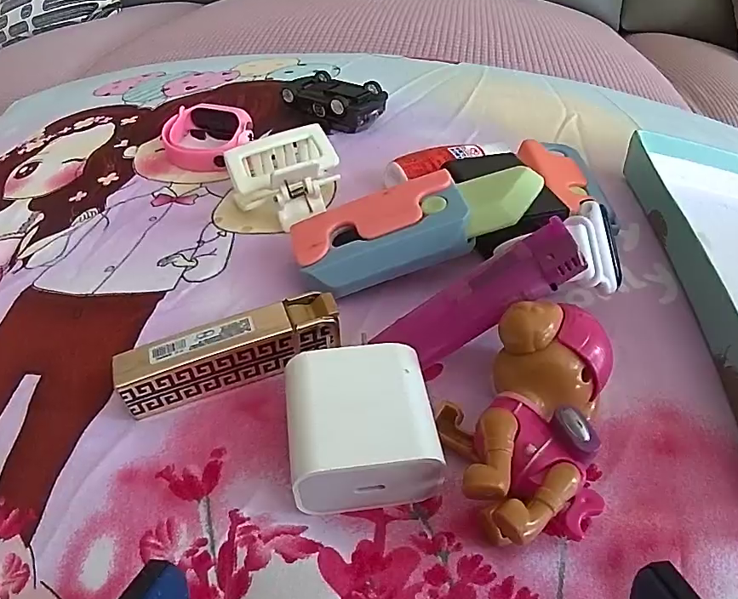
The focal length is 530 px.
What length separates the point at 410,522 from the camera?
5.34 inches

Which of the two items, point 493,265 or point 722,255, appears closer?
point 493,265

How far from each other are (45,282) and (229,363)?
125 mm

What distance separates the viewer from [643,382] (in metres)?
0.17

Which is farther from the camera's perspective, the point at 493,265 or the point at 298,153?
the point at 298,153

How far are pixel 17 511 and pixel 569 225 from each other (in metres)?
0.20

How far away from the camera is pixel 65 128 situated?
0.34 meters

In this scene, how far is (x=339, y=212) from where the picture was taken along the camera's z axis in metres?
0.21

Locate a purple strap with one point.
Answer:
(477, 294)

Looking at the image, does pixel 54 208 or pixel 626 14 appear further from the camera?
pixel 626 14

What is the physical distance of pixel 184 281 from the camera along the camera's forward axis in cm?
21.4

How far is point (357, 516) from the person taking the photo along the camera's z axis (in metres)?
0.14

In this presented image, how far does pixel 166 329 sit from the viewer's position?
193 mm

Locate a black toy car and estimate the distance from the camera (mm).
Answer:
(337, 94), 303 mm

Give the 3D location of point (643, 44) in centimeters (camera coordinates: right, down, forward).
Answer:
(47.1, -49.3, 77.6)

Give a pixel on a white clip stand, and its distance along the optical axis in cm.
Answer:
(286, 168), 23.4 cm

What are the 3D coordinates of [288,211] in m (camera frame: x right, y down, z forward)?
(-0.037, -0.042, 0.239)

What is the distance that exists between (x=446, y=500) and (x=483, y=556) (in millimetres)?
20

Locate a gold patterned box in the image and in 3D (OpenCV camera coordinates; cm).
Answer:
(231,362), at (-4.5, 1.9, 16.7)

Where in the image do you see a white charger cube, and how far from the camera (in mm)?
(357, 426), 134 mm

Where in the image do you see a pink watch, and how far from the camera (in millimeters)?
[205,134], 317 millimeters

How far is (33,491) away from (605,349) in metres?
0.19

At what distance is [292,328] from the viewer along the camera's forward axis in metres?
0.17
